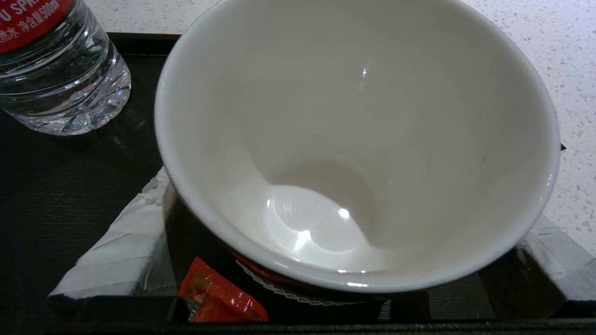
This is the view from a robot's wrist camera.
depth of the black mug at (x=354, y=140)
13.5 cm
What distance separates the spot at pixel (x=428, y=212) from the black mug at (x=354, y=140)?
4.6 cm
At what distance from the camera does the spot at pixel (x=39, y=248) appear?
14.7 cm
